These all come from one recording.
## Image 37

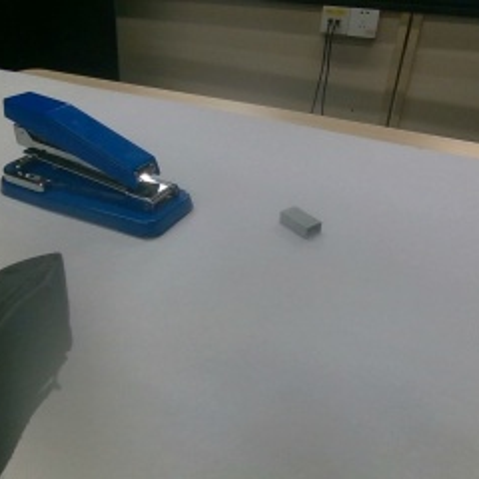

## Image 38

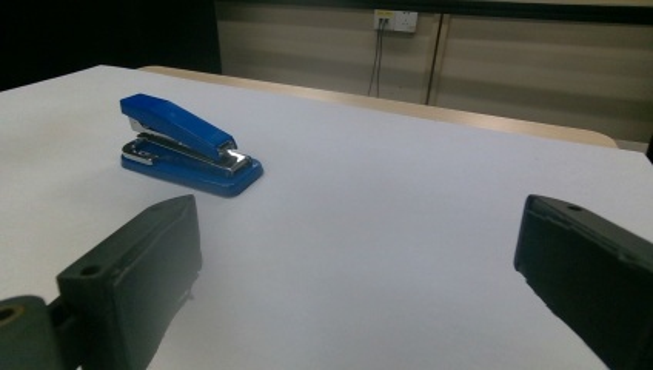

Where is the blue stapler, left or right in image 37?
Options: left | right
left

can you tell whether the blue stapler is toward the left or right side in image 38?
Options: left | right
left

